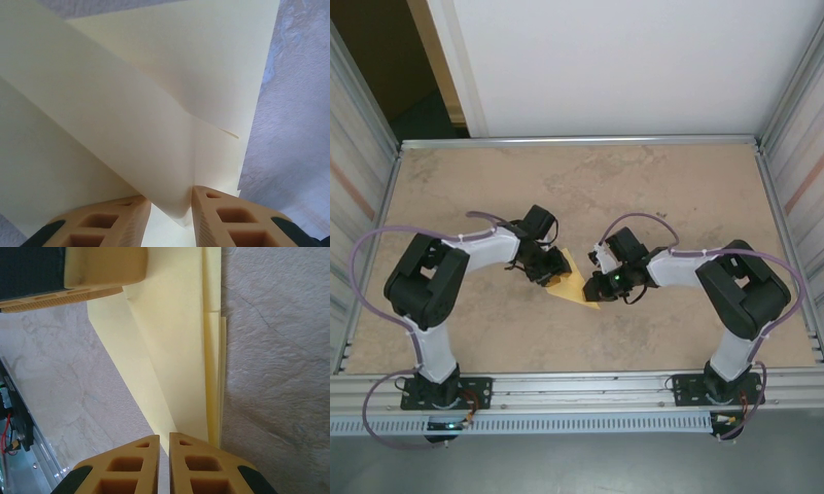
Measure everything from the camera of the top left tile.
**Question:** Sideways and up-down adjustment to point the claw at the paper at 155,129?
**Answer:** 0.1 in left; 1.4 in up.

**Question:** Estimate how far from the lens the paper at 155,129 is.
**Answer:** 3.0 in.

